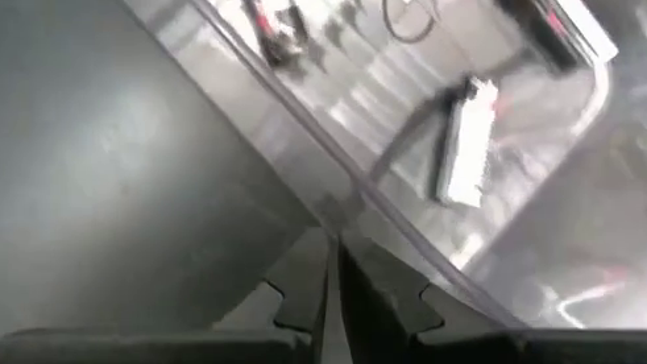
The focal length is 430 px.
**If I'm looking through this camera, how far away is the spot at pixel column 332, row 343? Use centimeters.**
I'd estimate 13.4 centimeters.

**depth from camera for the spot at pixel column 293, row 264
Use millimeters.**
81 millimeters, roughly.

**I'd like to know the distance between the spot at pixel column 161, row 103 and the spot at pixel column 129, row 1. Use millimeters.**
About 33 millimeters.

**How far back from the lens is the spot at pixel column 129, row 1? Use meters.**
Its depth is about 0.128 meters.

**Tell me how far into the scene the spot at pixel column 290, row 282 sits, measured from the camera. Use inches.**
Approximately 2.8 inches.

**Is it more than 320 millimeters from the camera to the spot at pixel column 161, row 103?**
No

